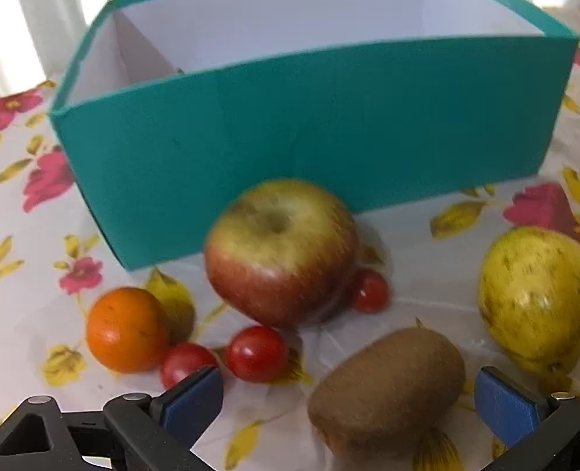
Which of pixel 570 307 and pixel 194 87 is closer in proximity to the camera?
pixel 570 307

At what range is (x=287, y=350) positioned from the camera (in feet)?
0.613

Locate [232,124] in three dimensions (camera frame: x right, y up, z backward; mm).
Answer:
(-26, 50, -191)

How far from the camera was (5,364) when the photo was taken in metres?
0.208

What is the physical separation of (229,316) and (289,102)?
0.108 m

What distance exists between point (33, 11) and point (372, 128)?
0.418 m

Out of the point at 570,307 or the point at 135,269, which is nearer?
the point at 570,307

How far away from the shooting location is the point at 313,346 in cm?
20.1

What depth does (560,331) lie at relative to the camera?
14.3cm

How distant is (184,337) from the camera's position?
0.694ft

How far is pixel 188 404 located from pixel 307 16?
346 millimetres

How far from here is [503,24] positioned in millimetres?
267

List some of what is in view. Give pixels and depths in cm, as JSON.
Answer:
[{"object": "cloth-covered desk", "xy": [404, 289], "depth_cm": 21.8}, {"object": "teal box", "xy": [321, 126], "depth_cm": 20.4}]

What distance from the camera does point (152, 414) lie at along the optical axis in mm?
99

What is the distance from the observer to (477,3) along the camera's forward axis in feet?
0.948

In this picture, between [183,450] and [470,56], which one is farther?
[470,56]

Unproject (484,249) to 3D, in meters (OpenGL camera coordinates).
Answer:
(0.110, -0.007, -0.231)
